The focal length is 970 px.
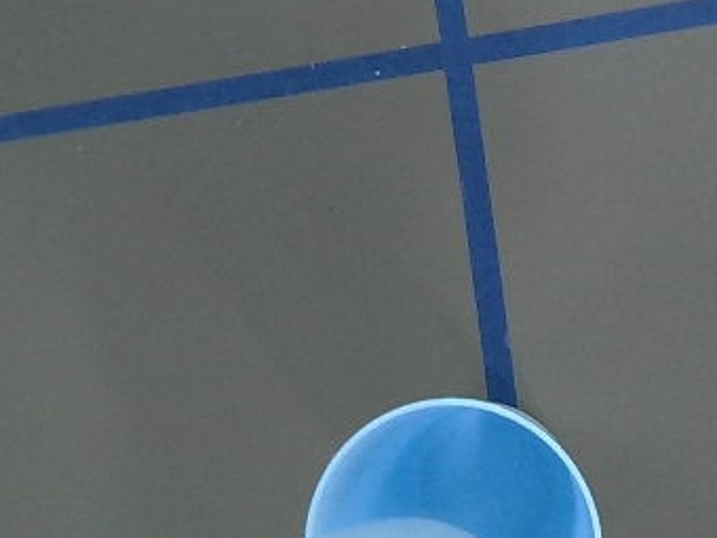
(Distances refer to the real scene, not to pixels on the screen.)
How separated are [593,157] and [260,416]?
0.490 ft

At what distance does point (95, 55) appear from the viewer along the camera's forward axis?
37.3 cm

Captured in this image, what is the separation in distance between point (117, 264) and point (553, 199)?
160 millimetres

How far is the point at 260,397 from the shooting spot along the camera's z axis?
1.165 feet

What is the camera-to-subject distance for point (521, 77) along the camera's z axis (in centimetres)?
33.6

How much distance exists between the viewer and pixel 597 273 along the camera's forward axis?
0.328m

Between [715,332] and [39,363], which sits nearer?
[715,332]

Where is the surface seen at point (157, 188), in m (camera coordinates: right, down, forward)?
(-0.072, -0.029, 0.366)

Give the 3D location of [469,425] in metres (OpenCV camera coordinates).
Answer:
(0.038, 0.054, 0.335)

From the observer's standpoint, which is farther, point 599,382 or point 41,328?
point 41,328

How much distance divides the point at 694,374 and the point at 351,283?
0.123 m

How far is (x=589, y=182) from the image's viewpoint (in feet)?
1.081

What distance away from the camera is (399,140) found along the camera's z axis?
1.133ft

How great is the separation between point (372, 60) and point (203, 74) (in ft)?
0.206

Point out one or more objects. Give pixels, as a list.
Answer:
- standing cup (471,509)

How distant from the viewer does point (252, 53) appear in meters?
0.359

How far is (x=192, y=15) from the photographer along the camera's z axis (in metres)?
0.364
